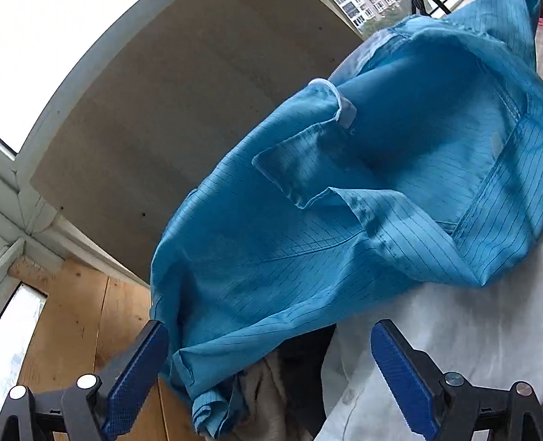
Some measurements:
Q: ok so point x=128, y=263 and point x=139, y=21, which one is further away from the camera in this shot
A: Point x=128, y=263.
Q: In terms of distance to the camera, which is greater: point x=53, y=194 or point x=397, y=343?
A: Point x=53, y=194.
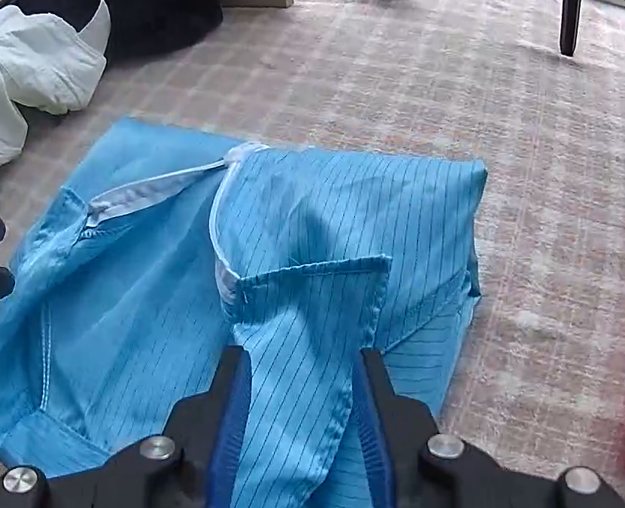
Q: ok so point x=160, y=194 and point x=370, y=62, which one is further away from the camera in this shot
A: Point x=370, y=62.
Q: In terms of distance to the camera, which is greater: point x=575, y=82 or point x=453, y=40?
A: Point x=453, y=40.
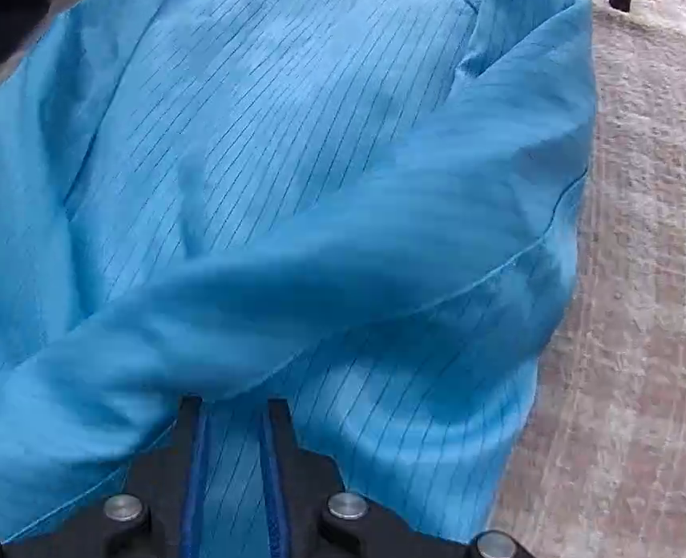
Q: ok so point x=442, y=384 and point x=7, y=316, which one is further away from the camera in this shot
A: Point x=7, y=316.
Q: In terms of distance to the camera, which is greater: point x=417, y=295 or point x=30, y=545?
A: Point x=417, y=295.
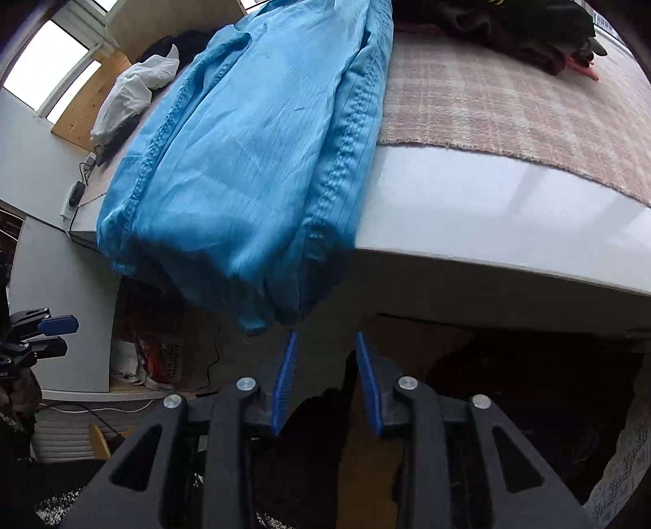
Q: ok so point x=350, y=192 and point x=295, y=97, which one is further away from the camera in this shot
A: Point x=295, y=97.
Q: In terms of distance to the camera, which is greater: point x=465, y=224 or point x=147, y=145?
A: Point x=147, y=145.
